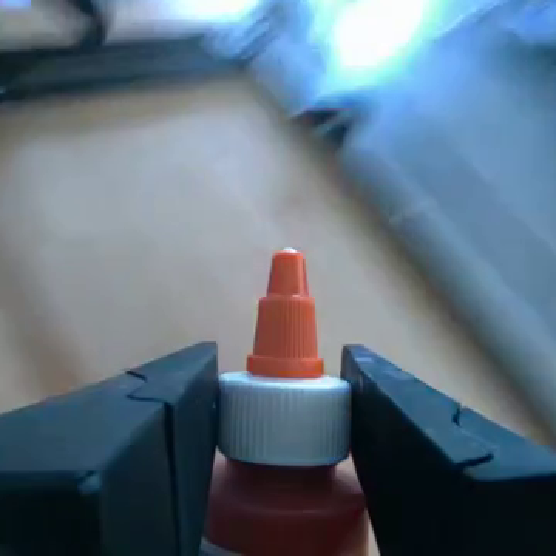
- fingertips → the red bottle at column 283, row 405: 22mm.
